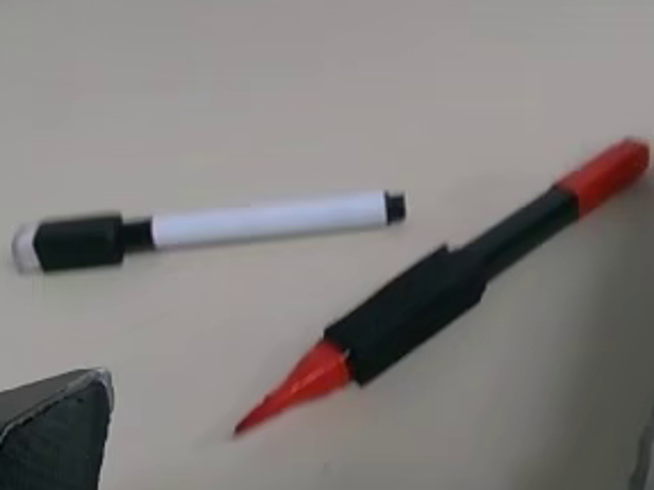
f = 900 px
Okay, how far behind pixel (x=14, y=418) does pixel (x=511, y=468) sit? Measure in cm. 9.1
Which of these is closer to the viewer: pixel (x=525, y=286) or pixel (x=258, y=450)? pixel (x=258, y=450)
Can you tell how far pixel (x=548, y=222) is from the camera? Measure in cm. 22.3
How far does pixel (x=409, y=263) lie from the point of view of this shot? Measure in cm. 22.3
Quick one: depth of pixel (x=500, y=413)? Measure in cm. 18.0
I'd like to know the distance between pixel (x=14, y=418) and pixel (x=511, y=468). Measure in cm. 11.3
